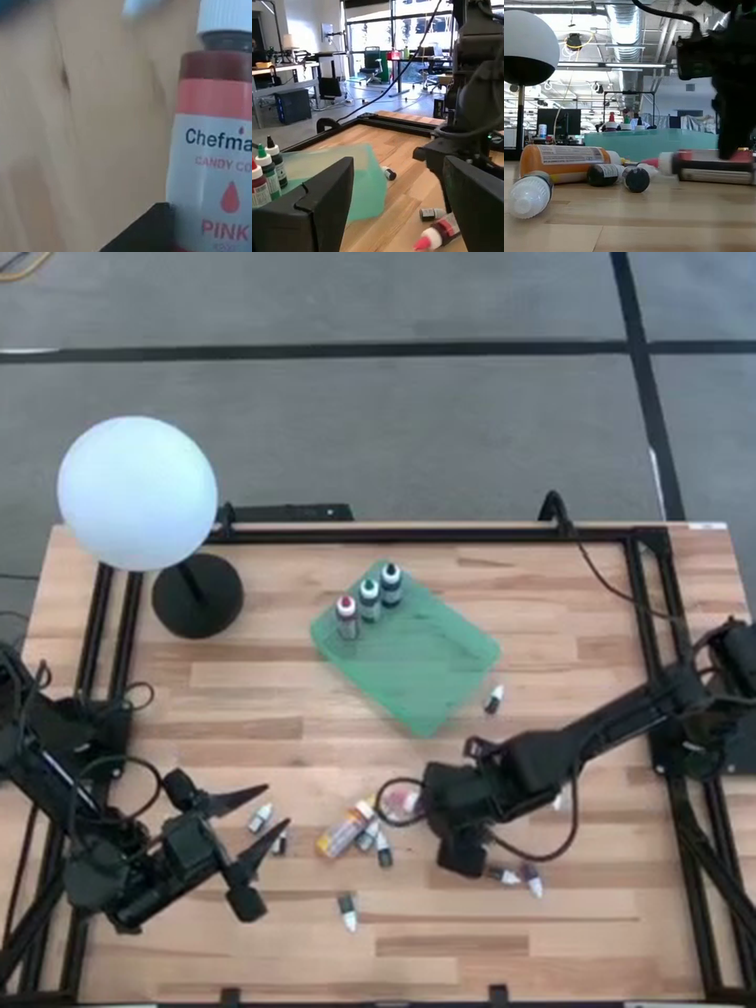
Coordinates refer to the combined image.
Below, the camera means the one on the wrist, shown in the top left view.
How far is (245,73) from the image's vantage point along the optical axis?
91mm

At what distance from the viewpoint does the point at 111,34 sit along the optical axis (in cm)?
12.4

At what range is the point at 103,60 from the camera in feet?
0.409

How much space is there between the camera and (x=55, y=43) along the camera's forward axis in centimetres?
12.8

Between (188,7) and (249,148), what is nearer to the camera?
(249,148)

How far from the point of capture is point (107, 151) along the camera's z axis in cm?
12.5

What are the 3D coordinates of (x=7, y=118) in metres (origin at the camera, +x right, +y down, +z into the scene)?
(-0.038, -0.002, 0.133)

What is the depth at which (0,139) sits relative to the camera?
0.134 m

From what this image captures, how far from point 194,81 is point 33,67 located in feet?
0.190

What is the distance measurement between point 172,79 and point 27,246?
0.243ft

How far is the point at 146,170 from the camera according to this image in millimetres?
122

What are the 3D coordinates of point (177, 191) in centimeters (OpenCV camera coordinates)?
(1.4, 1.7, 9.8)

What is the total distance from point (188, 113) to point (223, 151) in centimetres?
1.3

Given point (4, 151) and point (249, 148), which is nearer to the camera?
point (249, 148)

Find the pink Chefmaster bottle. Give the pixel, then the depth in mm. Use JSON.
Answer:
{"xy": [229, 167], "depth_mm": 91}

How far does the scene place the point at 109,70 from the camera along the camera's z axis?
0.408 feet

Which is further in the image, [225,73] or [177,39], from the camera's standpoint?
[177,39]

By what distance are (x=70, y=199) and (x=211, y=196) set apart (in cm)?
5.4
